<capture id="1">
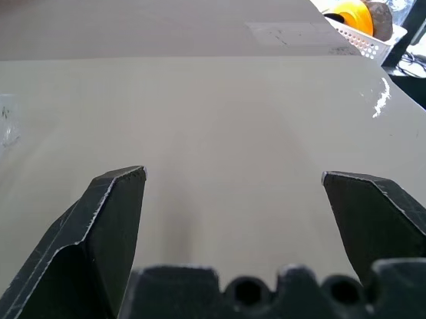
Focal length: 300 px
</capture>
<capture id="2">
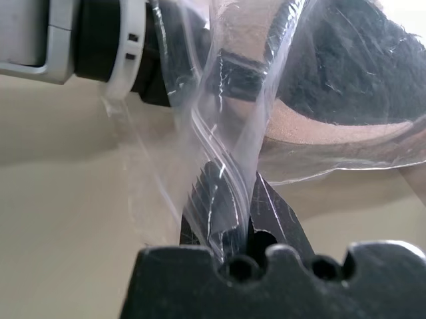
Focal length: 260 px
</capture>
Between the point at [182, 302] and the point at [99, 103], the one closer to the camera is the point at [182, 302].
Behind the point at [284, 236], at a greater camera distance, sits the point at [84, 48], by 5cm.
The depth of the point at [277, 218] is 7cm.
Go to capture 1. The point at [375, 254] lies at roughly 7cm from the camera.
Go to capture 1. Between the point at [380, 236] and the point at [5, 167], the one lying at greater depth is the point at [5, 167].
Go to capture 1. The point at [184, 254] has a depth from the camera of 12cm.
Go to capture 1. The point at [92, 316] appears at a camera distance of 6cm.
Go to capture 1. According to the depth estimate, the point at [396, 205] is 7cm from the camera.
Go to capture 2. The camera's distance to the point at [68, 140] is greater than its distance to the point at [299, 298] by 12cm.
